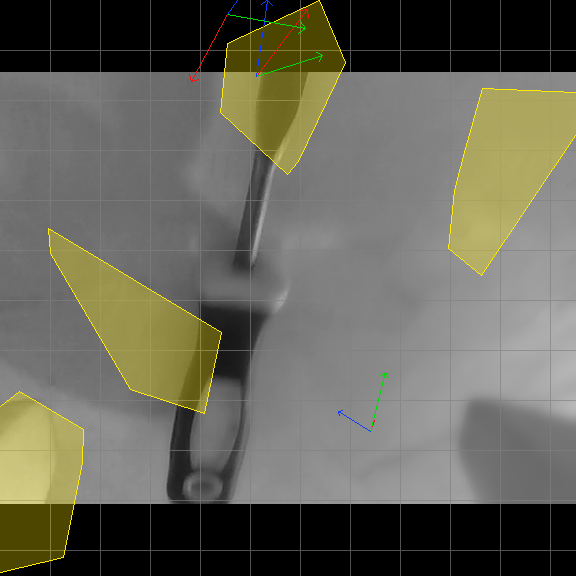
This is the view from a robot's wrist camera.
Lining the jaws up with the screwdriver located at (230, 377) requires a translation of 0.5 cm to the left and 0.5 cm up.
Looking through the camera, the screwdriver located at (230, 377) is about 9.7 cm away.
